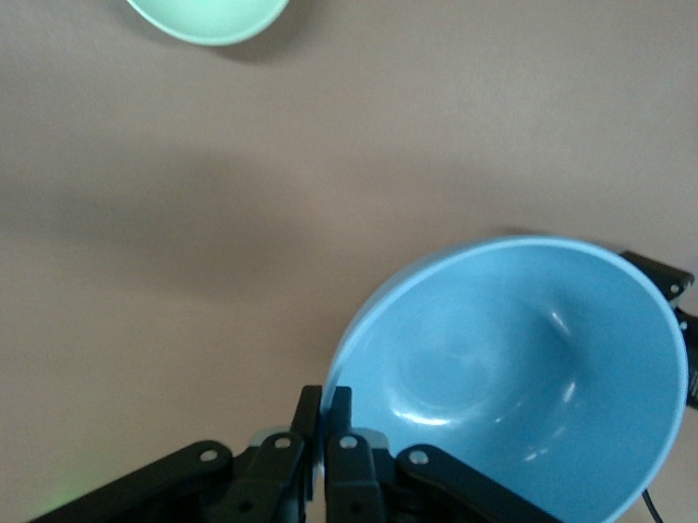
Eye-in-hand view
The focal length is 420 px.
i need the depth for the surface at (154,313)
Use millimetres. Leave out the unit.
427

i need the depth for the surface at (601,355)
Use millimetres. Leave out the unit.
171

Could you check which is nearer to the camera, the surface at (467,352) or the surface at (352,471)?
surface at (352,471)

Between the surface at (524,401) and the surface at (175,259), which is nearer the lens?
surface at (524,401)

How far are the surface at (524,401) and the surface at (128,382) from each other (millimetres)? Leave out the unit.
418

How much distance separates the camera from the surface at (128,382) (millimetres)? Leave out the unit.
452

